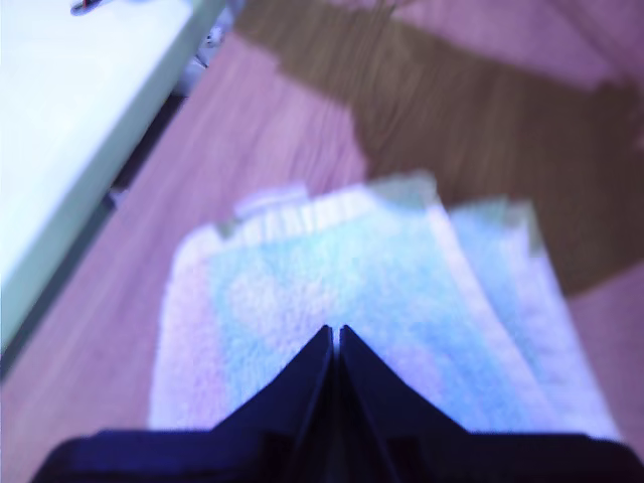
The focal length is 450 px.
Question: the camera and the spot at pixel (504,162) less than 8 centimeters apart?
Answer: no

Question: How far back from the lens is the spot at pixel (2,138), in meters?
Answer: 0.28 meters

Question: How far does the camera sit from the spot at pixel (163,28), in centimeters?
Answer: 31 centimeters

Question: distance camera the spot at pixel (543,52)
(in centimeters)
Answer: 23 centimeters

